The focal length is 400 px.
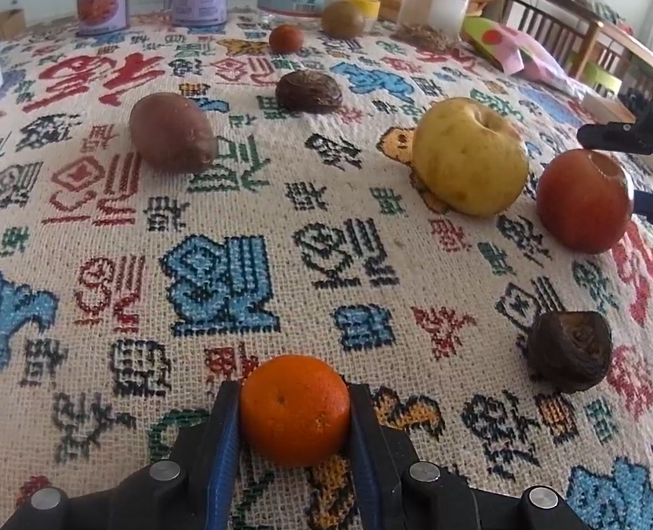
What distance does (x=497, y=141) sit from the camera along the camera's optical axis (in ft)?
0.60

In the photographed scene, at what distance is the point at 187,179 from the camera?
19.2 cm

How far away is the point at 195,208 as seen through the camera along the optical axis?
0.585 feet

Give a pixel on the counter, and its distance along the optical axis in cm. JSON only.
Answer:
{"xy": [231, 228], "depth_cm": 17.4}

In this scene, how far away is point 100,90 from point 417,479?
1.029 ft

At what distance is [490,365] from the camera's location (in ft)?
0.49

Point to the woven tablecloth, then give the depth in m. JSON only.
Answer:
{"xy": [231, 267], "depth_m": 0.159}

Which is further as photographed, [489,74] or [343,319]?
[489,74]

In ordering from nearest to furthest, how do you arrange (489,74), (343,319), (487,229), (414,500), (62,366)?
(414,500) < (62,366) < (343,319) < (487,229) < (489,74)

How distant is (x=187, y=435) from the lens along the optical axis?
8.5cm

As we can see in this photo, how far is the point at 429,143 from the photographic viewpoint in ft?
0.65

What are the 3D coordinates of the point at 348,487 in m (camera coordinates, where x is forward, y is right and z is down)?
(0.110, 0.008, 0.068)

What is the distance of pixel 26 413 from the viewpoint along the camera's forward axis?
0.328 feet

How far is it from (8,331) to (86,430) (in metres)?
0.06

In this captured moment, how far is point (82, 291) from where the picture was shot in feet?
0.45

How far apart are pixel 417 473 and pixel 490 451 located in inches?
2.75

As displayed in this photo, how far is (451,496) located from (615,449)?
131 millimetres

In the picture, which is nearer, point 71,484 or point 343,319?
point 71,484

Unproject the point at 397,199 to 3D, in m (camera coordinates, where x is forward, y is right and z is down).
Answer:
(0.211, 0.038, -0.035)
